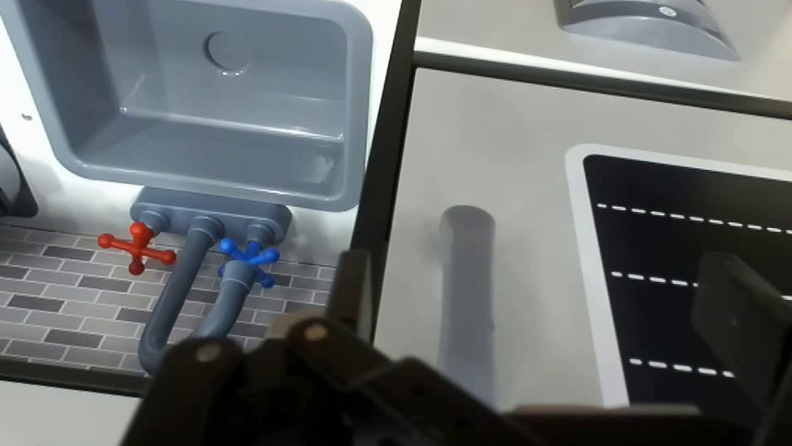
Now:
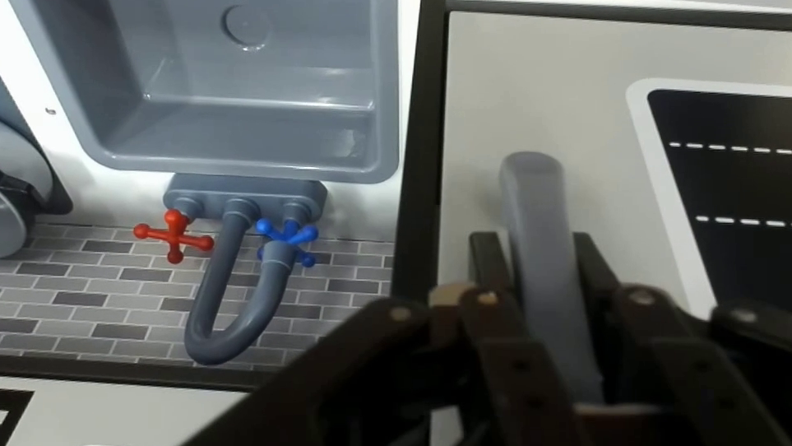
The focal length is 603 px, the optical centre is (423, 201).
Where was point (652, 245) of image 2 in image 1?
[572, 292]
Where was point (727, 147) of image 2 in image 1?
[647, 212]
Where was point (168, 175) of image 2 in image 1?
[136, 188]
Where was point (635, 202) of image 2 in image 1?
[562, 253]
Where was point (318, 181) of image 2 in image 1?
[284, 205]
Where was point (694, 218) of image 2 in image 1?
[609, 273]
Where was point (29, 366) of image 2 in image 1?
out of view
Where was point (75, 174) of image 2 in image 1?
[44, 179]
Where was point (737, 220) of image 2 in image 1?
[646, 277]
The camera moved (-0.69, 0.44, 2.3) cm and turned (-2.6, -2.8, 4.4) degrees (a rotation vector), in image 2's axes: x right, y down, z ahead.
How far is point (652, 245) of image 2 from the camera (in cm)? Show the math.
Same point in image 1: (572, 292)
Lens distortion: small
Corrected for the turn = (572, 292) rotated by (2.6, 2.8, -4.4) degrees = (608, 252)
Shift in x = 608 - 652 = -44 px
Pixels from centre = 608 - 423 = 185 px
Depth = (focal length * move right - pixels from centre * move ahead) / shift = (603 * (-0.69) - 185 * 2.3) / (-44) = (-416.07 - 425.5) / (-44) = -841.57 / (-44) = 19.1 cm
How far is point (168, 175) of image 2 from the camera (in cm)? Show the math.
Same point in image 1: (136, 188)
Lens distortion: small
Corrected for the turn = (136, 188) rotated by (2.6, 2.8, -4.4) degrees = (170, 182)
Shift in y = 182 - 175 = 7 px, too small to triangulate
Depth ≈ 50.5 cm
